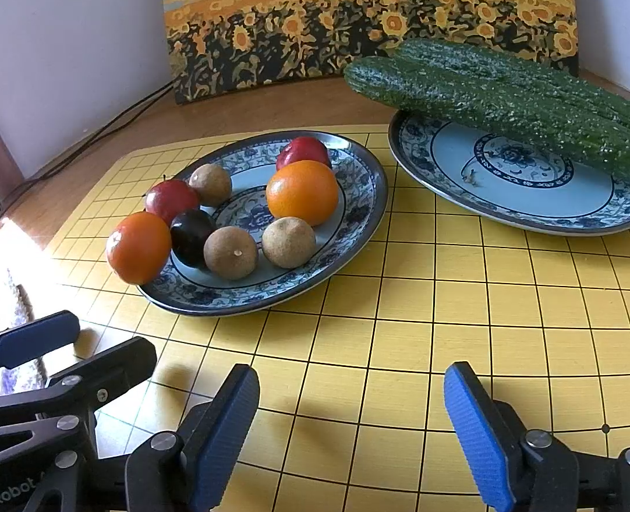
Q1. camera to the surface at (307,391) distance pls
A1. Maybe 12.8 cm.

Q2. how far away is the surface at (520,85) from the camera in this shot
A2. It's about 18.8 cm away.

Q3. The surface at (149,282) — depth?
A3. Roughly 15.5 cm from the viewpoint.

Q4. Looking from the camera, how much further away is the surface at (110,176) than the surface at (584,159)?
A4. 15.5 cm behind.

Q5. I'm trying to tell which is farther from the camera, the surface at (276,148) or the surface at (501,306).
A5. My answer is the surface at (276,148).

